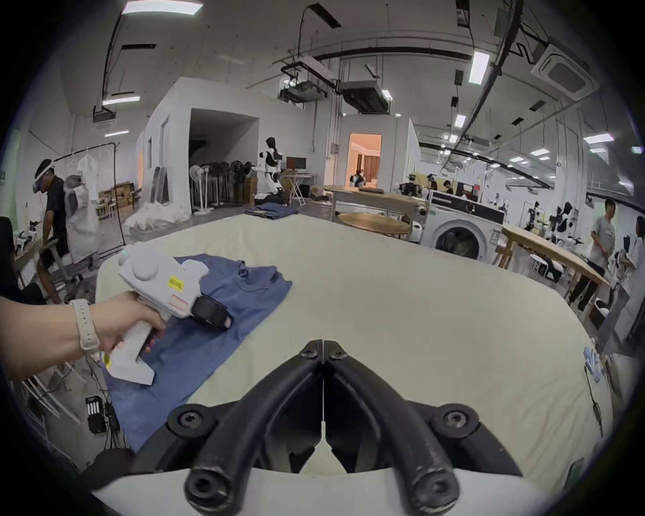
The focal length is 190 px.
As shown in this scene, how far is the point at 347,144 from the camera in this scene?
18.855 ft

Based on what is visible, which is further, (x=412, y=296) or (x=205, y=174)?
(x=205, y=174)

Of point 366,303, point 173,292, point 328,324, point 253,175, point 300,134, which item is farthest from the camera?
point 300,134

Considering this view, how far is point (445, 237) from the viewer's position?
47.87 inches

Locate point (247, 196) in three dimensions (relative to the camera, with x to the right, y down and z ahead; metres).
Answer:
(-1.918, -1.593, 4.494)

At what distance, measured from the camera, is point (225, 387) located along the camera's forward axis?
0.212m

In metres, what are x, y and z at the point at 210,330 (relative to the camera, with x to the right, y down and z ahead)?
(-0.211, 0.136, 0.302)

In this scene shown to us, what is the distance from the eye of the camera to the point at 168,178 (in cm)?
282.5

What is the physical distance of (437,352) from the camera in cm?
29.4

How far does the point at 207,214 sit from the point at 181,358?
4114 millimetres

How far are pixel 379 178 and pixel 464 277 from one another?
5.893 m

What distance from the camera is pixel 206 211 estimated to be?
3.571m

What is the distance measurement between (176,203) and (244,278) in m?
3.942

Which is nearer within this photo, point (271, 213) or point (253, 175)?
point (271, 213)

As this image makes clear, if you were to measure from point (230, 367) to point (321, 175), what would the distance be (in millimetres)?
6227

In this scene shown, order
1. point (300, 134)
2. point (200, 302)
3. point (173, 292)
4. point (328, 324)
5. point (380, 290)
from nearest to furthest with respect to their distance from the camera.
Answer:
point (173, 292)
point (200, 302)
point (328, 324)
point (380, 290)
point (300, 134)

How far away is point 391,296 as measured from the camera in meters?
0.464

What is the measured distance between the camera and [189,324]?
0.302m

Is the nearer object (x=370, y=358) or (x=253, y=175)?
(x=370, y=358)

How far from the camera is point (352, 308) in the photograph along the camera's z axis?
1.351 ft

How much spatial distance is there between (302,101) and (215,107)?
3.138 metres

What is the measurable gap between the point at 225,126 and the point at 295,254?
5855 millimetres

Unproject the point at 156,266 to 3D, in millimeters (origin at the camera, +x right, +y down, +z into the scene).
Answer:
(-238, 12, 205)
